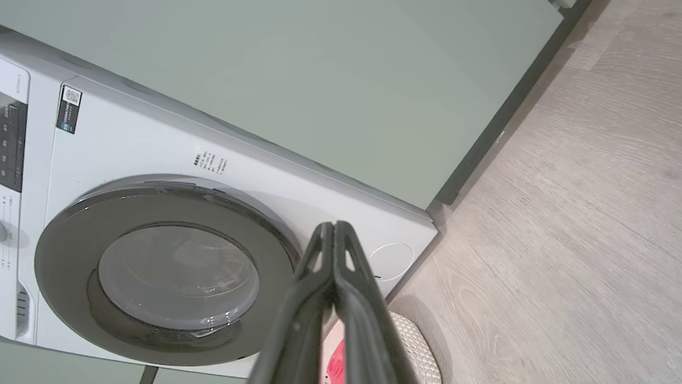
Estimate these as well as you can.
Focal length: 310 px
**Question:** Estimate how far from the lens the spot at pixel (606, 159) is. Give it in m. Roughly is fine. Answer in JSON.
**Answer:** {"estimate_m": 0.48}

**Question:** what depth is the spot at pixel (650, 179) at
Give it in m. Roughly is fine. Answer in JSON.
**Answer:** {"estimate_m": 0.42}

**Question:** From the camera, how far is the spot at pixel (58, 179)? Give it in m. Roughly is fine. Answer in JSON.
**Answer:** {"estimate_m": 0.48}

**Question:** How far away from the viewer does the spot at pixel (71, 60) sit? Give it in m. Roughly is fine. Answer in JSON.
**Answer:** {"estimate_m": 0.44}

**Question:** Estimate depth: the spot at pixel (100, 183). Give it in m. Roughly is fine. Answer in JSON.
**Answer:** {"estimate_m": 0.49}

